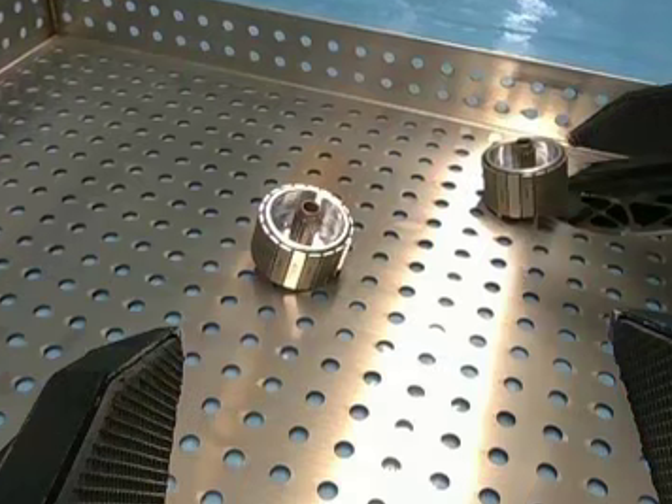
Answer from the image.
I want the one farther from the camera, the spot at pixel (108, 191) or the spot at pixel (284, 29).
A) the spot at pixel (284, 29)
B) the spot at pixel (108, 191)
Answer: A
Which one is more in the foreground, the spot at pixel (212, 199) or the spot at pixel (85, 365)?
A) the spot at pixel (212, 199)
B) the spot at pixel (85, 365)
Answer: B
Which of the spot at pixel (70, 404) and the spot at pixel (514, 167) is at the greater distance from the camera?
A) the spot at pixel (514, 167)
B) the spot at pixel (70, 404)
Answer: A
What's the distance from my viewpoint to the spot at pixel (97, 321)?
A) 25.5 cm
B) 15.1 cm
Answer: A
Based on this photo, what's the distance between the spot at pixel (85, 365) and the spot at pixel (284, 29)?
A) 48.9 cm
B) 30.9 cm
C) 19.5 cm
Answer: B
Checking: how far is the spot at pixel (108, 191) from the spot at pixel (514, 167)?
A) 26.4 cm
B) 16.8 cm
Answer: B
